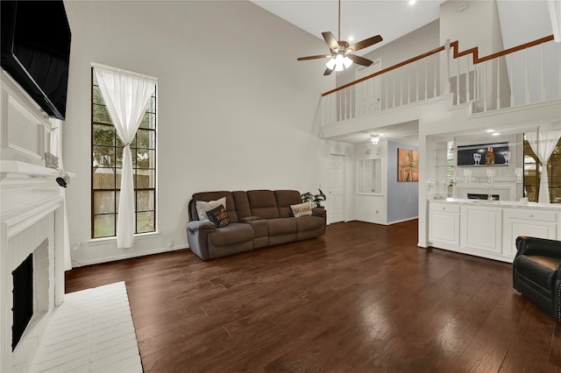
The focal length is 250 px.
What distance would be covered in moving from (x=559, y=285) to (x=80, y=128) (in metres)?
5.67

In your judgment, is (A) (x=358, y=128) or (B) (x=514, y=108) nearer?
(B) (x=514, y=108)

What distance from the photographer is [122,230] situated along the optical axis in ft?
12.1

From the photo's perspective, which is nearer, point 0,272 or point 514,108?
point 0,272

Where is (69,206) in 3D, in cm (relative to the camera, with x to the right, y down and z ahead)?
(-294, 27, 345)

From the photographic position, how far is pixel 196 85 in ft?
15.0

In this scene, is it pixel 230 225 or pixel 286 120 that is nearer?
pixel 230 225

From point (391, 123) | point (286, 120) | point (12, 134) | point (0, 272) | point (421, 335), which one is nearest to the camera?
point (0, 272)

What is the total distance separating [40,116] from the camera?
1888 millimetres

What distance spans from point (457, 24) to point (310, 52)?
10.5ft

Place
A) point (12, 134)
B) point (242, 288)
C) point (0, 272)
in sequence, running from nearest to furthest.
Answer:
point (0, 272) < point (12, 134) < point (242, 288)

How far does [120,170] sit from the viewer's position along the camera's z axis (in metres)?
3.97

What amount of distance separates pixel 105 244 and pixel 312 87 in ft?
18.8

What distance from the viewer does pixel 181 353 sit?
176cm

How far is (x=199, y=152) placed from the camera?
4605 millimetres

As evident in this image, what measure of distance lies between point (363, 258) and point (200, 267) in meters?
2.46

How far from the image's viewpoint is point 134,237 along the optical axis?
389 centimetres

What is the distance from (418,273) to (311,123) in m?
4.44

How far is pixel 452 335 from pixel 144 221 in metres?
4.32

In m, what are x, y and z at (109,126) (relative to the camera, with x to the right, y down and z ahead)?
(-2.67, -0.94, 3.86)

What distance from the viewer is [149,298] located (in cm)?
260

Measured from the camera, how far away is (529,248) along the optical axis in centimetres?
267

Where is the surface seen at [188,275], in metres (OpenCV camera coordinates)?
(-1.19, 1.16, 3.22)
